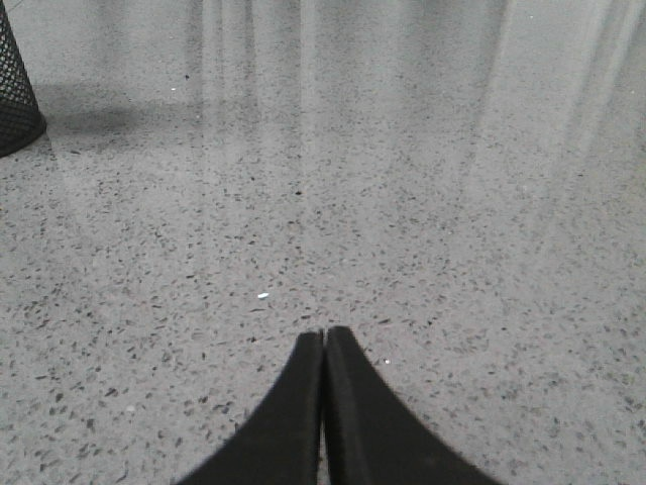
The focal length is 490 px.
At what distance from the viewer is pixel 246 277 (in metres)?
0.20

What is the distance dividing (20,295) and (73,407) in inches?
2.36

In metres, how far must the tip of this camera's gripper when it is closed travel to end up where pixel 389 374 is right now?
0.05

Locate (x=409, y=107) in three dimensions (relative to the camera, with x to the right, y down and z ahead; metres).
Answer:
(0.055, -0.083, 0.331)

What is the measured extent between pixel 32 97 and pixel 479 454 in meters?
0.30

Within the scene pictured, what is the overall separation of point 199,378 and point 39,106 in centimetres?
25.0

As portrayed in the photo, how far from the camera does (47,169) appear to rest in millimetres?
257

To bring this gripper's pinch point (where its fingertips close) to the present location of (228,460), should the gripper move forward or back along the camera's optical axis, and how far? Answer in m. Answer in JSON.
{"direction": "back", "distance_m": 0.051}

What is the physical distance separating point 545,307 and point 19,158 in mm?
267

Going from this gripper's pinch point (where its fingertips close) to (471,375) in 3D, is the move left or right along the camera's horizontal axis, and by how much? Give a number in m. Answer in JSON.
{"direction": "right", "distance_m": 0.046}

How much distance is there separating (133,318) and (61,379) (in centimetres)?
3.0

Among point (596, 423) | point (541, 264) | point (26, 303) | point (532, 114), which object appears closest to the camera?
point (596, 423)

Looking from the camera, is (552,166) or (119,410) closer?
(119,410)

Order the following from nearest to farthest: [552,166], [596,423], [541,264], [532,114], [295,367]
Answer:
1. [295,367]
2. [596,423]
3. [541,264]
4. [552,166]
5. [532,114]

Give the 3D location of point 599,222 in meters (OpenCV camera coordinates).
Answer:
(0.125, -0.004, 0.228)

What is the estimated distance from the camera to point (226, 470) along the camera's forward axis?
6.4 cm

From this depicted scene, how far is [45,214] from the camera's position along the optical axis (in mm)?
225

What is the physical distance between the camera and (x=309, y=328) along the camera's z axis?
0.574ft

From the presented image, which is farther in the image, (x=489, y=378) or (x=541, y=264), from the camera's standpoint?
(x=541, y=264)

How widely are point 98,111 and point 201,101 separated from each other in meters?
0.06

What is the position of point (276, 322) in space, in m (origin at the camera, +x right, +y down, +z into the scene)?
(-0.018, 0.032, 0.177)

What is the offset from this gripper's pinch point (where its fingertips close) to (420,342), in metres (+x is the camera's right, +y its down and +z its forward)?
(0.032, 0.006, 0.054)

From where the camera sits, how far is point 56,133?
28.8 centimetres

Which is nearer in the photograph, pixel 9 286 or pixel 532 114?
pixel 9 286

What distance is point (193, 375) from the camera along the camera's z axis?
15.8 centimetres

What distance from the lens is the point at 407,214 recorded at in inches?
9.12

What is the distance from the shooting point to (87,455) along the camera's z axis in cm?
13.7
